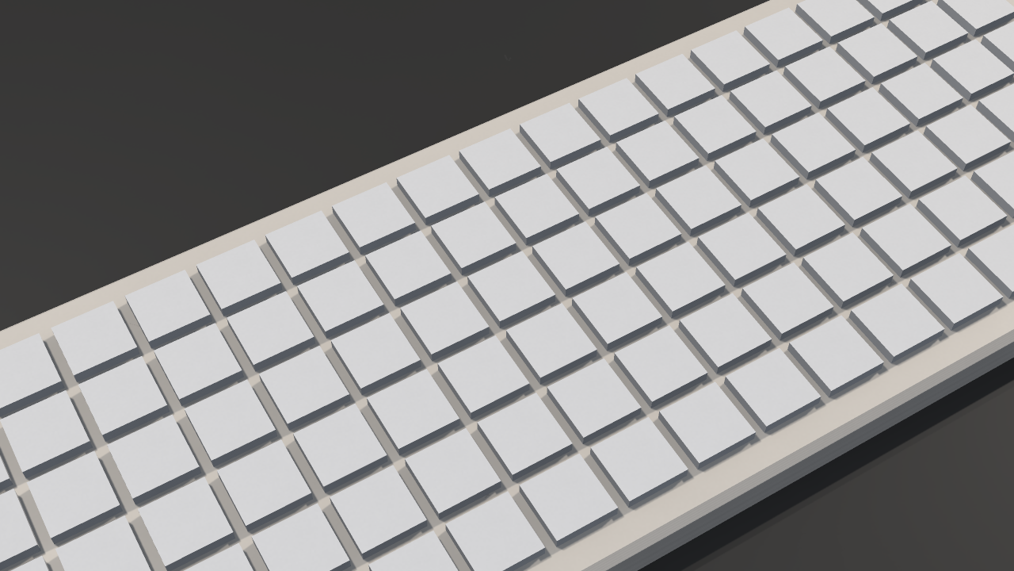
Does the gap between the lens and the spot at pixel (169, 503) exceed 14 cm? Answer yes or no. yes
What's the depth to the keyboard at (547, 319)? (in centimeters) 33.5 cm
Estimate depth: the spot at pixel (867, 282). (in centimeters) 34.2 cm
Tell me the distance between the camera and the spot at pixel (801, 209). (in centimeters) 35.6 cm
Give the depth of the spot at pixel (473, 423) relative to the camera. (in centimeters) 32.1 cm
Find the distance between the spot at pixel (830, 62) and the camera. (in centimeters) 38.9 cm
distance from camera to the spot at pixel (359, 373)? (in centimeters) 32.6 cm
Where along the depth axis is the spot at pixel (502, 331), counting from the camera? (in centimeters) 33.7 cm
